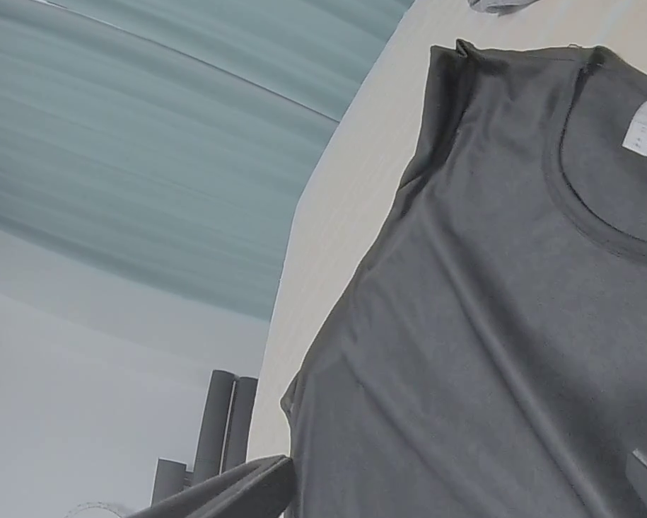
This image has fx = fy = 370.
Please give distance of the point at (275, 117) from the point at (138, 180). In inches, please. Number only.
35.6

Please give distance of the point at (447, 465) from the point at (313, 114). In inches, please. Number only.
68.3

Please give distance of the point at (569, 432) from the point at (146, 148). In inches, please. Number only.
86.5

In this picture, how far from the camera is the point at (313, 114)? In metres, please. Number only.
1.724

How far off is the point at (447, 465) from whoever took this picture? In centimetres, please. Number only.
19.3

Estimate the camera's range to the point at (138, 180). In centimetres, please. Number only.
208.4

